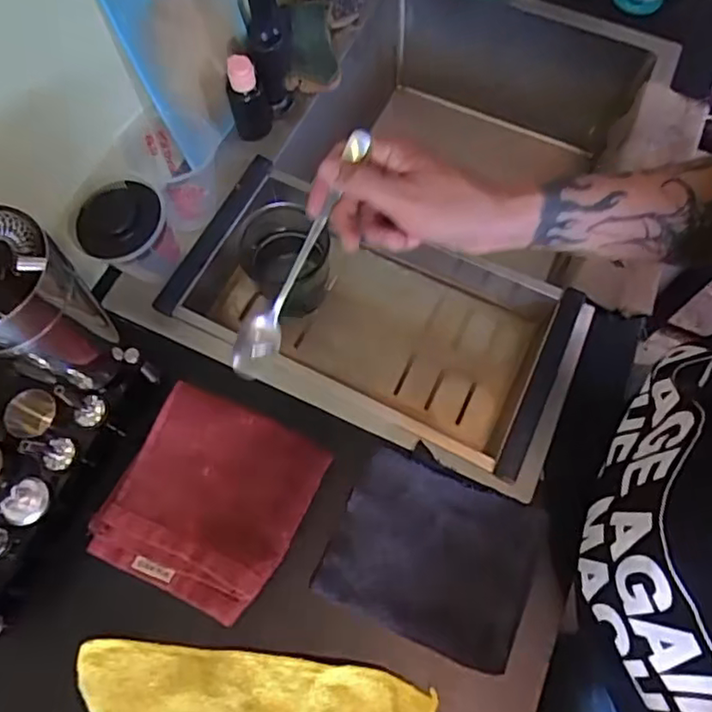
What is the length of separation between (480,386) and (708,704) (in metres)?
0.34

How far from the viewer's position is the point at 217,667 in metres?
0.51

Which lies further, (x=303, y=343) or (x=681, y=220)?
(x=303, y=343)

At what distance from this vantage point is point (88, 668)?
19.61 inches

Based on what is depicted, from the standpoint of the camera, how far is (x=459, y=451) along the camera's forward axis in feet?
1.84

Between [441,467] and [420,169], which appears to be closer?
[420,169]

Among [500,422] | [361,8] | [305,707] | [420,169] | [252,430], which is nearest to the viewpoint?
[420,169]

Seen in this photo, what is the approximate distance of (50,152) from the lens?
0.76 meters

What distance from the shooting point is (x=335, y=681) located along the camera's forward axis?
49.5 cm

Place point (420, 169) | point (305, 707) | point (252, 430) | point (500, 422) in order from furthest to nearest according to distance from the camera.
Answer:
point (500, 422) → point (252, 430) → point (305, 707) → point (420, 169)

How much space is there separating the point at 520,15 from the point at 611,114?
213 mm

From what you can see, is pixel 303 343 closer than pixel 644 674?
No

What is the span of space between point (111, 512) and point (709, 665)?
44.1 centimetres

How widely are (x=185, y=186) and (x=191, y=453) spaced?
0.782ft

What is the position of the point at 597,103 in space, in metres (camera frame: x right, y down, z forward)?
(0.343, -0.359, 0.829)

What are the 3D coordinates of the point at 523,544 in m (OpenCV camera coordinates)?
(0.141, 0.156, 0.532)

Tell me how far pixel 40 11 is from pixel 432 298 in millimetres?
585

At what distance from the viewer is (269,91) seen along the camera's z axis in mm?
693

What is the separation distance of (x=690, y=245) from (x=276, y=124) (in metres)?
0.46

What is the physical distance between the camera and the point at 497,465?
55.5 cm

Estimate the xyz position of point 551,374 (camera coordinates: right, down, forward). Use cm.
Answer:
(19.5, 1.7, 61.1)

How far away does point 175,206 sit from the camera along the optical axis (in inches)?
22.52

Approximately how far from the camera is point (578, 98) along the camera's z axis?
82.2cm
